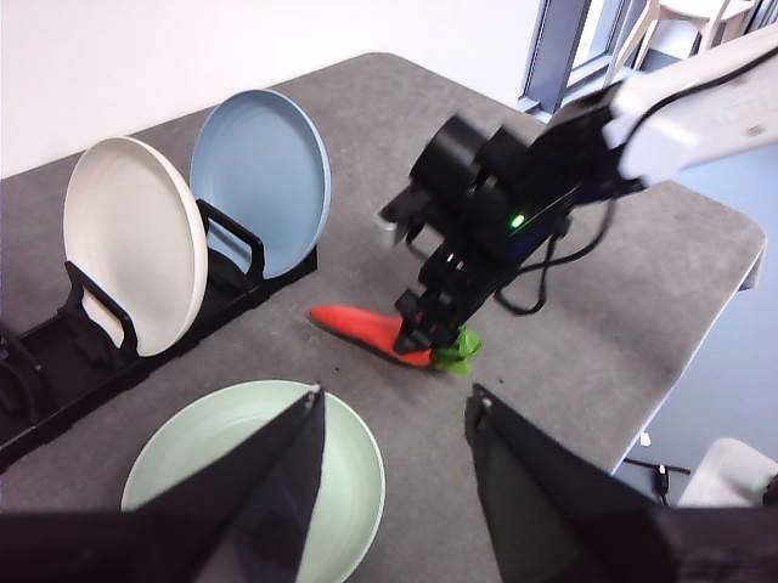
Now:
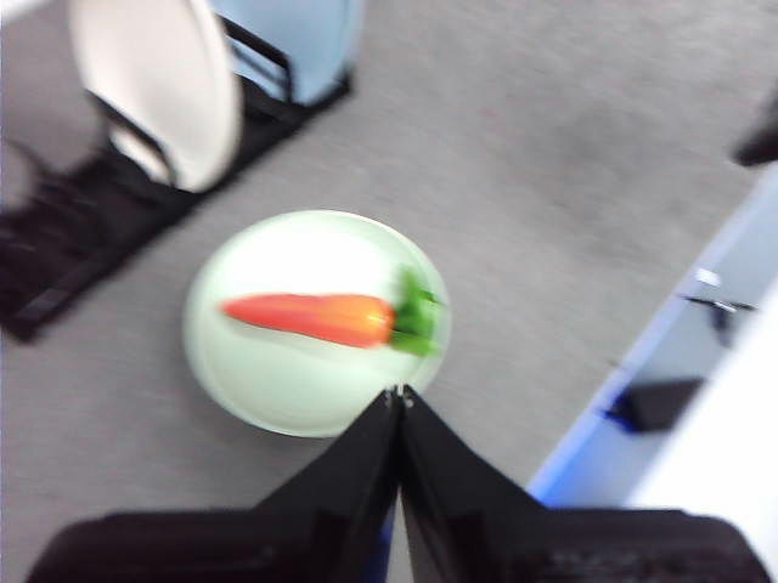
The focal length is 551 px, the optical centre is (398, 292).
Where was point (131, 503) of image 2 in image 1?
out of view
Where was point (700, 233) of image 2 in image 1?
[632, 415]
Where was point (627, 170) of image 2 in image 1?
[563, 351]
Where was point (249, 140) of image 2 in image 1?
[215, 309]
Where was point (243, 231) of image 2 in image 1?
[196, 397]
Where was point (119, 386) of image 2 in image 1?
hidden
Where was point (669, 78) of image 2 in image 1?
[597, 269]
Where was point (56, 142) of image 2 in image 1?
[24, 302]
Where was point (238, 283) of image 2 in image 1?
[183, 453]
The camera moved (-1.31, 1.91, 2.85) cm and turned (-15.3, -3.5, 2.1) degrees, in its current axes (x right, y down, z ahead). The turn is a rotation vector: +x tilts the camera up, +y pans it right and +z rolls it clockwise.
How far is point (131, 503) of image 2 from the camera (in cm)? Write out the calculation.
Match in image 1: out of view, so can't triangulate
Depth by eye ~ 39.3 cm
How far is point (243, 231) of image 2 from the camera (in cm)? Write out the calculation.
Match in image 1: (196, 397)
Lens distortion: small
Without the rotation = (196, 397) rotated by (15.3, 3.5, -2.1) degrees = (238, 254)
Parallax in y = 254 - 231 = 23 px
Pixels from centre = 254 - 292 = -38 px
Depth = (focal length * move down - pixels from centre * move ahead) / parallax = (551 * 1.91 - (-38) * 2.85) / 23 = (1052.41 - (-108.3)) / 23 = 1160.71 / 23 = 50.5 cm
